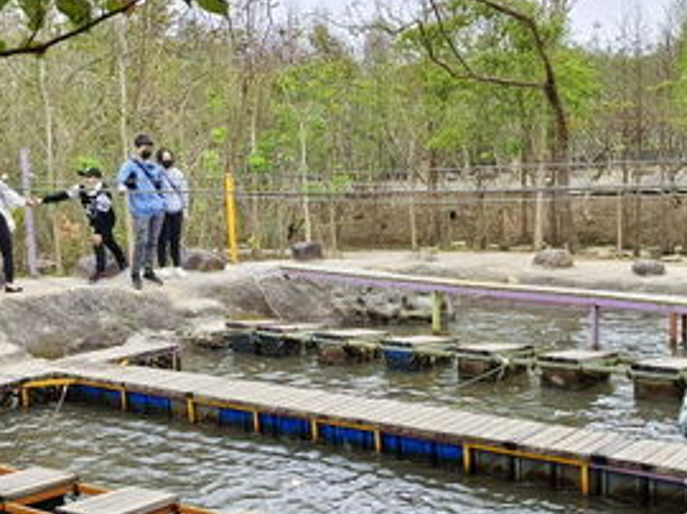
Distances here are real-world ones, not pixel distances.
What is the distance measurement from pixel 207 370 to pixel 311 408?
13.7ft

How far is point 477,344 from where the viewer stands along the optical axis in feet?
41.6

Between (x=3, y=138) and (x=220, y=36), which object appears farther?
(x=220, y=36)

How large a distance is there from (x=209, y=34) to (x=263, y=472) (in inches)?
539

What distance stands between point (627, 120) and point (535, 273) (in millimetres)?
12929

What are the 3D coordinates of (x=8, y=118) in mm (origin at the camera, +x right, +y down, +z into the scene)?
(-5682, -2328, 17648)

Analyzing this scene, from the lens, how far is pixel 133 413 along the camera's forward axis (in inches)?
450

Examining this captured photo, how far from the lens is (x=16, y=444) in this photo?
1009 cm

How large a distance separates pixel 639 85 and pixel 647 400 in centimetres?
2049

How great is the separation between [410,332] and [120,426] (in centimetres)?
682

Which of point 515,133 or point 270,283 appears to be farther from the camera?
point 515,133

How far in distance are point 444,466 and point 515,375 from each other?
377 cm

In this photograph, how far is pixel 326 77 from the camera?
23576 millimetres

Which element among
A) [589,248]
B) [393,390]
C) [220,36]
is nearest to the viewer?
[393,390]

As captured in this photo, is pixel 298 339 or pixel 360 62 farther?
pixel 360 62

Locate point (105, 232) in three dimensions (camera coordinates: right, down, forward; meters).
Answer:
(-3.52, -0.33, 15.17)

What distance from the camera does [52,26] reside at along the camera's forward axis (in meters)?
16.9

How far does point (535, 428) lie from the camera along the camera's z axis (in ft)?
28.1

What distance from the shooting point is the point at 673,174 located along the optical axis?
26258 mm

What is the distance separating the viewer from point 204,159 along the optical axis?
22530 mm

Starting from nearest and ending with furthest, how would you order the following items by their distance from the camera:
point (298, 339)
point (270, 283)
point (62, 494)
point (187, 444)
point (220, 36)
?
point (62, 494)
point (187, 444)
point (298, 339)
point (270, 283)
point (220, 36)

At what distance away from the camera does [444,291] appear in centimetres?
1497

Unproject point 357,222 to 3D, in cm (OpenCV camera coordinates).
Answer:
(41, -91, 2750)
